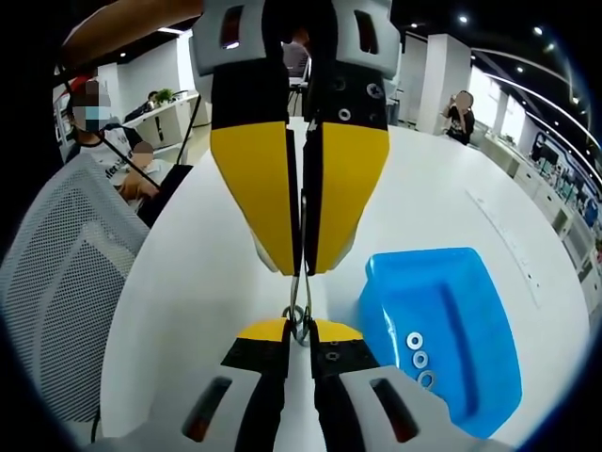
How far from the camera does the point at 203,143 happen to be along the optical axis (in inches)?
99.93

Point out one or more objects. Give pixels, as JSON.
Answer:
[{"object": "mesh office chair", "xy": [66, 283]}, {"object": "small ring", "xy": [296, 327]}]

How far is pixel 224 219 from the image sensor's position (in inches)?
9.23

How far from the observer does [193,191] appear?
0.923 feet

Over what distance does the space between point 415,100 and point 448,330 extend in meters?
4.878

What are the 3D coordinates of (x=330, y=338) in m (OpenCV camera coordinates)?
(0.013, 0.050, 0.082)

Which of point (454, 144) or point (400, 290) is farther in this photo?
point (454, 144)

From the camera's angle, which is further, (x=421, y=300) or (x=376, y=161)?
(x=421, y=300)

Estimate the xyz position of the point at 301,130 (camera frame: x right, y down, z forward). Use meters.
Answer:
(-0.004, -0.275, 0.501)

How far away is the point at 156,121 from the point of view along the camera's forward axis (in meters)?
2.360

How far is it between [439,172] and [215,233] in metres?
0.465

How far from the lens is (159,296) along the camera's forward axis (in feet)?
0.503

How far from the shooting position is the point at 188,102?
8.348ft

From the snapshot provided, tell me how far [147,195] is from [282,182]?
0.805 metres

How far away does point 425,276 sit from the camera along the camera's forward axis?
6.10 inches

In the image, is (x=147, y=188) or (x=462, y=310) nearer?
(x=462, y=310)

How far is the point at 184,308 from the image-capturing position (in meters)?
0.149

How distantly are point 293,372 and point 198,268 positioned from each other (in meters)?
0.134
